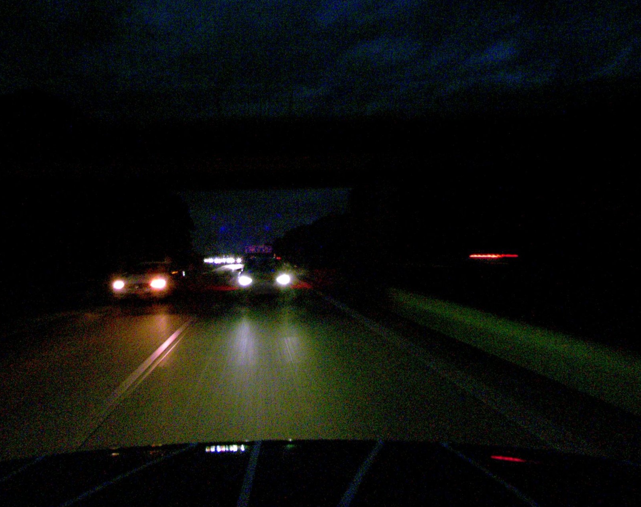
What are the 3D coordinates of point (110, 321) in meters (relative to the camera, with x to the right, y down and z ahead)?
(-5.58, 1.83, 8.91)

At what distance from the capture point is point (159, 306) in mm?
11728

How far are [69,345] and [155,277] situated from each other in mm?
6297

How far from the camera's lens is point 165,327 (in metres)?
8.09

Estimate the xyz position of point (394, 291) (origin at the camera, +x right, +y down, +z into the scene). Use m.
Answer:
(1.84, 0.98, 9.65)

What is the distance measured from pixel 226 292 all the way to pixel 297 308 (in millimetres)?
6088

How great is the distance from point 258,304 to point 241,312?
1.25m

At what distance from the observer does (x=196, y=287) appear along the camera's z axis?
18.9 metres

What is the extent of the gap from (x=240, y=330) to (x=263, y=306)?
3063 mm

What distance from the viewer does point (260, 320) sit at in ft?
29.4

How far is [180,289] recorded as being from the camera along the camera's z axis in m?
14.4

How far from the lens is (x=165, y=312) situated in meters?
10.4

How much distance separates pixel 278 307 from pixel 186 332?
12.3 feet

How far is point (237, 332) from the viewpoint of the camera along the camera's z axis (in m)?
7.70

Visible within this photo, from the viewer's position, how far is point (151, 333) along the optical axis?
7.49 m

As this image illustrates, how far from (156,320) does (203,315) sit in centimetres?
128

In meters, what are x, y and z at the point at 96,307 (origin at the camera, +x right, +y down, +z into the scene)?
(-7.70, 1.88, 11.48)

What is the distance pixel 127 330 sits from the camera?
7870 millimetres
